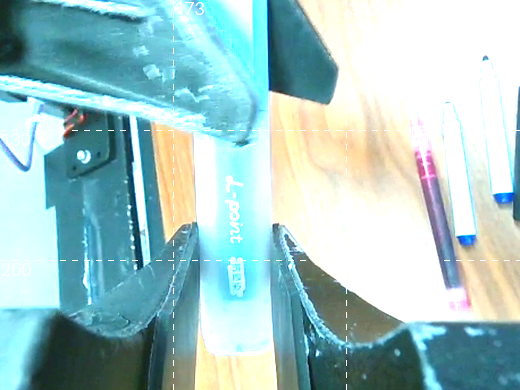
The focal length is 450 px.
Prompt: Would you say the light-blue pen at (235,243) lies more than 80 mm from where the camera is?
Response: Yep.

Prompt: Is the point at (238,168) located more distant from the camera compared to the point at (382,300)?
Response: Nope.

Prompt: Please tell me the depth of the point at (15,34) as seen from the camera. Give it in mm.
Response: Approximately 116 mm.

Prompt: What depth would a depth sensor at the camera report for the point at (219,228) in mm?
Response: Approximately 138 mm.

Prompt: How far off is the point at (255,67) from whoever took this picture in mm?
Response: Approximately 126 mm.

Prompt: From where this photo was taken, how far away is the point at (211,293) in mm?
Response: Approximately 140 mm.

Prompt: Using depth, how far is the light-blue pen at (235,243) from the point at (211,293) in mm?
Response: Approximately 17 mm.

